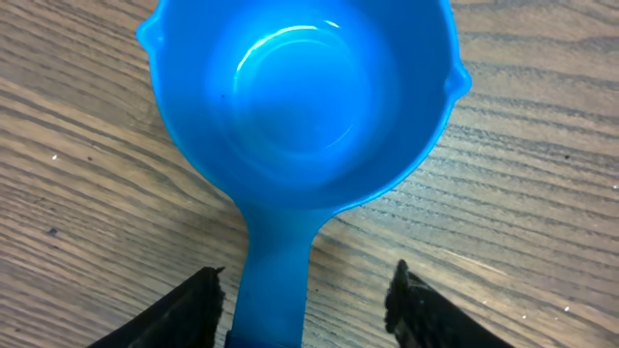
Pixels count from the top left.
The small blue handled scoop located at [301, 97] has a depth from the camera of 5in.
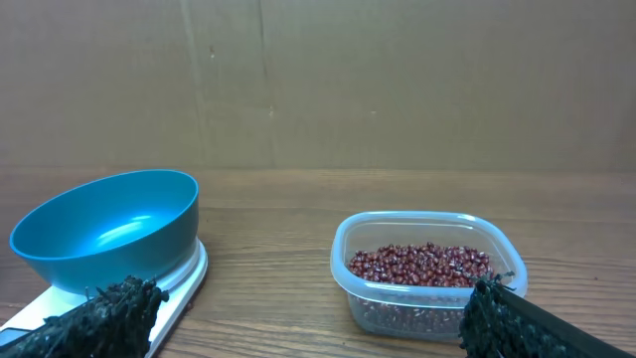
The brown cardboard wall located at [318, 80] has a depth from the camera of 23in.
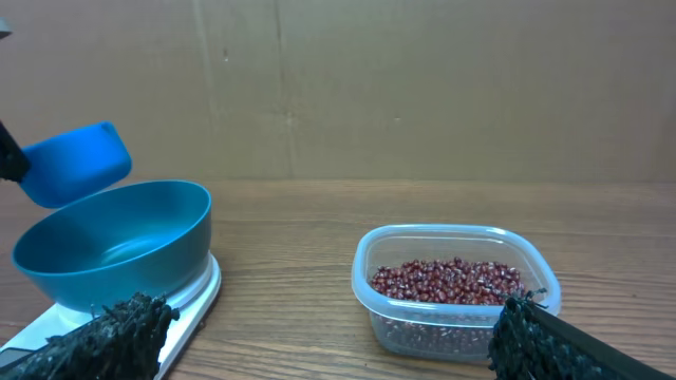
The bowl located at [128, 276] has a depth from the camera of 10in.
